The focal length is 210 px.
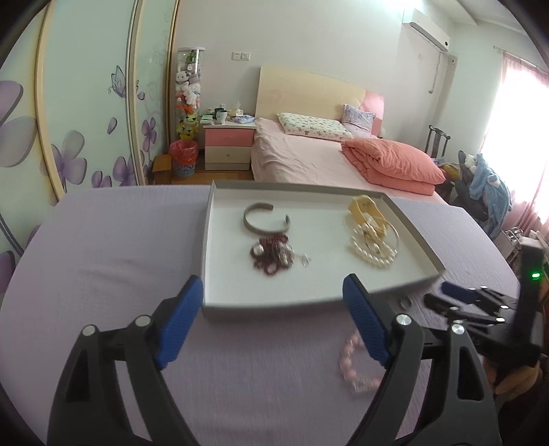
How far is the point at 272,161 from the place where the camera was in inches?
49.54

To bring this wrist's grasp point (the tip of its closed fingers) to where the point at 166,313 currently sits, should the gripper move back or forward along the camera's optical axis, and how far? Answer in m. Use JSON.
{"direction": "back", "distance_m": 0.054}

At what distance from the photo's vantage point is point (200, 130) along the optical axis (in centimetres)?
182.6

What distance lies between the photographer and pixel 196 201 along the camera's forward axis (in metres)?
0.32

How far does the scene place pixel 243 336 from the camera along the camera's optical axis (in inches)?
6.95

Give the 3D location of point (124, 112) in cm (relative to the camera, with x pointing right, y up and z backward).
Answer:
(-89.9, 67.0, -89.5)

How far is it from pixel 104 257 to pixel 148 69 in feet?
5.25

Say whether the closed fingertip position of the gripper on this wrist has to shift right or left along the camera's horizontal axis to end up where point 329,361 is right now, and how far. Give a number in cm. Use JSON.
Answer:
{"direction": "right", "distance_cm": 5.3}

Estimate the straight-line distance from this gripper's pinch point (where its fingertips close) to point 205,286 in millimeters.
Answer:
94

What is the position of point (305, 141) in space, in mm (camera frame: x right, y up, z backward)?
(255, 667, -1600)

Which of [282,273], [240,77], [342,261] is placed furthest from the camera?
[240,77]

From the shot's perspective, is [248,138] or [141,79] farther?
[248,138]

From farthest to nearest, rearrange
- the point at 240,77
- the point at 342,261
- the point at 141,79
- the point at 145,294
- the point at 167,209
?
1. the point at 240,77
2. the point at 141,79
3. the point at 167,209
4. the point at 342,261
5. the point at 145,294

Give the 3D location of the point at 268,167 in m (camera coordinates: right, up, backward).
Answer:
(-0.035, 0.356, -1.311)

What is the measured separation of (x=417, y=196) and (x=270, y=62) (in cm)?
178.6

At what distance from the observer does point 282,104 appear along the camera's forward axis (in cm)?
187.0

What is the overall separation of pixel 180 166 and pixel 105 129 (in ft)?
3.02

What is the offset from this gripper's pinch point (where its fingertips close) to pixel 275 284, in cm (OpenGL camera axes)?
(0.2, -3.3, -9.7)

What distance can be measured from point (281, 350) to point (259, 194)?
235 mm

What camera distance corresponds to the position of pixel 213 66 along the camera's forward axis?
1.55m

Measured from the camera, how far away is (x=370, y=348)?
0.07m

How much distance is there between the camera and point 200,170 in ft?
6.16

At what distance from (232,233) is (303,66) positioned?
7.137 ft

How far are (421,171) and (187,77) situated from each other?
200.9cm

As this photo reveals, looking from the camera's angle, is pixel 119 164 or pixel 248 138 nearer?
pixel 119 164

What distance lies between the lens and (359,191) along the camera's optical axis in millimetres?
372

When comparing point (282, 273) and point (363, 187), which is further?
point (363, 187)
